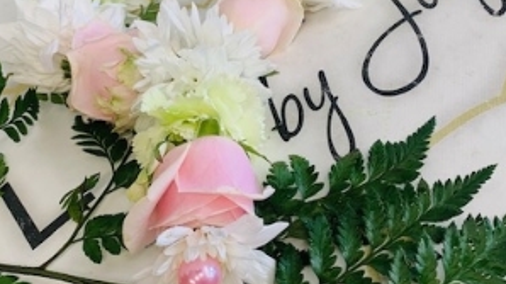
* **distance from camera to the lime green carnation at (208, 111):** 19.8 inches
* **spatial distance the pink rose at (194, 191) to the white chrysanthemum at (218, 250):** 1.0 inches
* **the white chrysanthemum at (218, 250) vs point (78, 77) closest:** the white chrysanthemum at (218, 250)
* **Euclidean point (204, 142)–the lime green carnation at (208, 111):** 0.6 inches
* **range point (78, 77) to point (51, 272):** 3.6 inches
